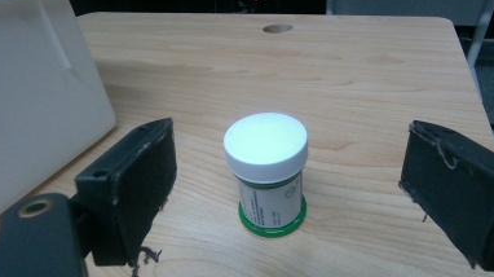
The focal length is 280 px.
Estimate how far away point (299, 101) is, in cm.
25.8
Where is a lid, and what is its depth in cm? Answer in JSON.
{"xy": [265, 137], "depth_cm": 13.3}
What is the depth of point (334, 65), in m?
0.315
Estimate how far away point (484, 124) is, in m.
0.207
